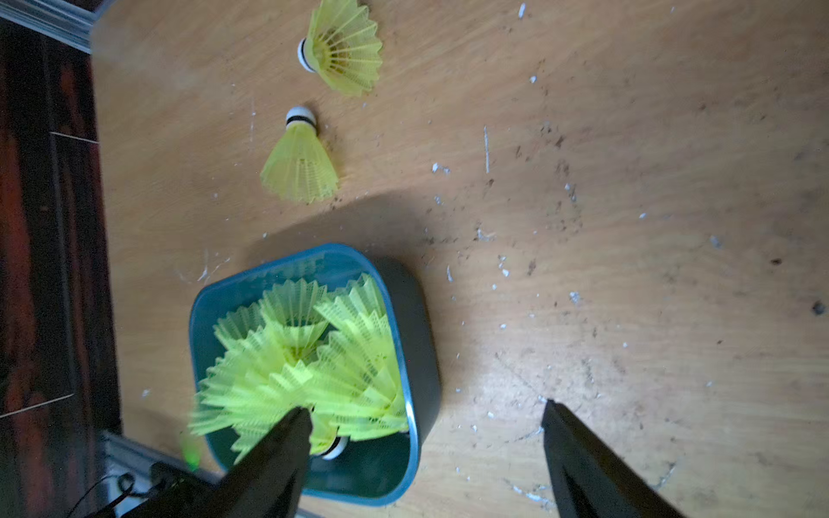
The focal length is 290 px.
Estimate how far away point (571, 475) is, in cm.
8.3
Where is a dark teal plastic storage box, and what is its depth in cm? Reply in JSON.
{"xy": [369, 475], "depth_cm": 20.5}
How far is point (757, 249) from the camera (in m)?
0.147
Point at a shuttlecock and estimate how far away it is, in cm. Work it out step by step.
Location: (338, 51)
Edge pixels: (309, 30), (381, 60)
Size in the image = √((381 - 309)² + (60 - 30)²) = 78 px
Actual size ≈ 6.1 cm
Distance = focal length × actual size / size in the image = 290 × 6.1 / 78 = 22.7 cm
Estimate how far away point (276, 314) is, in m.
0.249
